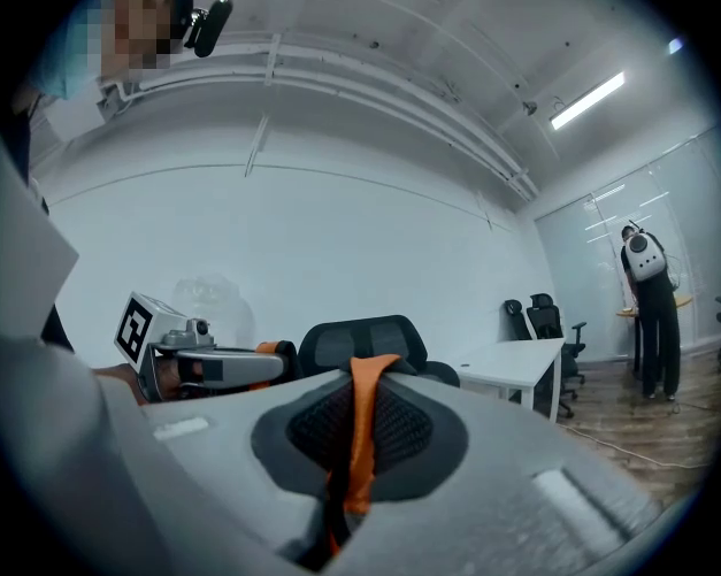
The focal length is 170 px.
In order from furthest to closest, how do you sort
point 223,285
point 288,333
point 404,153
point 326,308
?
1. point 404,153
2. point 326,308
3. point 288,333
4. point 223,285

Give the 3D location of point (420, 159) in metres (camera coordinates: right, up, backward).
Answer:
(0.654, 1.403, -1.584)

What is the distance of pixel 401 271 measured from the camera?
114.6 cm

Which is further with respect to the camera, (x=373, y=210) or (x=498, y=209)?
(x=498, y=209)

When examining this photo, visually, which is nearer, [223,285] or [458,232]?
[223,285]

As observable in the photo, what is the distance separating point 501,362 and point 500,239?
176.7 cm

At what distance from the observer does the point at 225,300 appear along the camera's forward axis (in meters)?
0.578

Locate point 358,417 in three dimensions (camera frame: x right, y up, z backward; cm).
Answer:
(-0.1, -7.5, -8.8)

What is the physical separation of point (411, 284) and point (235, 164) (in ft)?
4.655

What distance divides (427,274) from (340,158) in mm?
1115

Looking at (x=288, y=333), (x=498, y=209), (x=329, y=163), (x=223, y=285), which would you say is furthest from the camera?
(x=498, y=209)

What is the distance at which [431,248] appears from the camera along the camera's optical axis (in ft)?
4.296

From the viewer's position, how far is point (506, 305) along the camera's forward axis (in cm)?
157.8

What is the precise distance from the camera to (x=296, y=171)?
99.0 centimetres

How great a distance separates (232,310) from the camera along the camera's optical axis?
0.606 metres

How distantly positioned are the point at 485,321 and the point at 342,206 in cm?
159.2

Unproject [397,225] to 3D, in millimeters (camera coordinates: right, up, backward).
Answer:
(270, 455, -1219)

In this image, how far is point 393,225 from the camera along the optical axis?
1206 millimetres

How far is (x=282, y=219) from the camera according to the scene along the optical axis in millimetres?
901

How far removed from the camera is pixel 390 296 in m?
1.073

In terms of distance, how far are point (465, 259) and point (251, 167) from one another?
1851 millimetres

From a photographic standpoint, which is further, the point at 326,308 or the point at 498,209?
the point at 498,209

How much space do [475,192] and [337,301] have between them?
7.827 ft
